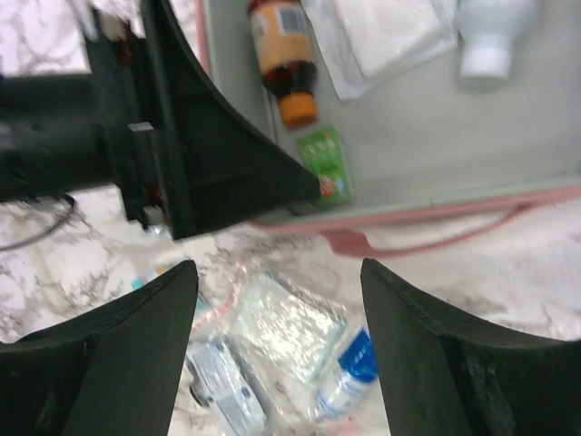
Please report the distance between the lens and the white plastic bottle near <490, 37>.
(A) 21.3 cm
(B) 44.8 cm
Answer: A
What distance separates the spot at <556, 205> from the camera?
(A) 23.7 cm
(B) 11.0 cm
Answer: A
Based on this photo, what's the distance between the small blue-capped bottle near <349, 371> and the white plastic bottle near <490, 37>?
(A) 24.5 cm
(B) 14.8 cm
Answer: A
Range to the small blue-capped bottle near <349, 371>?
(A) 17.9 cm
(B) 27.0 cm
Answer: B
Camera distance of the spot at <360, 115>?
(A) 62.6 cm
(B) 29.1 cm
Answer: B
Which one is deeper in the image, the spot at <492, 107> or the spot at <192, 405>?
(A) the spot at <492, 107>
(B) the spot at <192, 405>
Answer: B
depth from camera for the spot at <489, 217>
(A) 11.1 cm
(B) 25.4 cm
(C) 38.5 cm
(D) 16.8 cm
Answer: B
How far back from the lens is the spot at <191, 338>?
(A) 69.4 cm
(B) 36.7 cm
Answer: B
